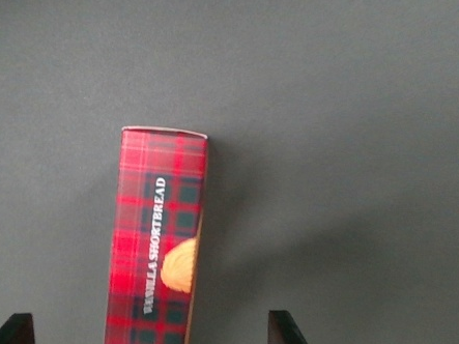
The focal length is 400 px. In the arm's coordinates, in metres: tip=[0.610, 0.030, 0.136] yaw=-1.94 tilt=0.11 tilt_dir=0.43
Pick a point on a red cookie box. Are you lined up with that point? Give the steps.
Red cookie box: pixel (155, 268)
Going straight down, the gripper lands at: (158, 286)
Error right in the image ≈ -0.001 m
Error up in the image ≈ 0.009 m
Image right, in the arm's axes = (cos(yaw), sin(yaw)) = (cos(-1.94), sin(-1.94)) = (-0.361, -0.933)
Image up, in the arm's axes = (-sin(yaw), cos(yaw)) = (0.933, -0.361)
Move = error right × image right + error up × image up = -0.001 × (-0.361, -0.933) + 0.009 × (0.933, -0.361) = (0.009, -0.002) m
New position = tip + move = (0.610, 0.030) + (0.009, -0.002) = (0.619, 0.028) m
Distance to move = √(0.009² + (-0.002)²) = 0.009 m
Lined up (within 0.02 m)? 0.009 < 0.02, so yes
